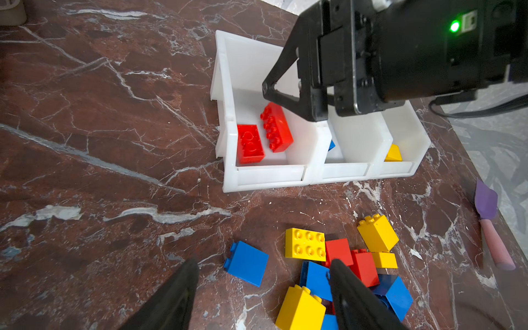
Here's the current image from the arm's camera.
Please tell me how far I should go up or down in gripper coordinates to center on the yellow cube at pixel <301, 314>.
12 centimeters down
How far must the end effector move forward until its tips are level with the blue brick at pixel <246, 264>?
7 centimeters
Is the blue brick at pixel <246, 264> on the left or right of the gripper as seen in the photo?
left
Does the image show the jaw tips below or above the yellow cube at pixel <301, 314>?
above
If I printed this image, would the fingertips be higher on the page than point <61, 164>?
nope
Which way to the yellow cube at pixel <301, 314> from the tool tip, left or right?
right
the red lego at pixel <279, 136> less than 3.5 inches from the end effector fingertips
nope
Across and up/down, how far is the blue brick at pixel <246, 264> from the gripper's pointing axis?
2 centimeters left / 9 centimeters down
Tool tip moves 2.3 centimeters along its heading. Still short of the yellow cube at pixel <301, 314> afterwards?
yep
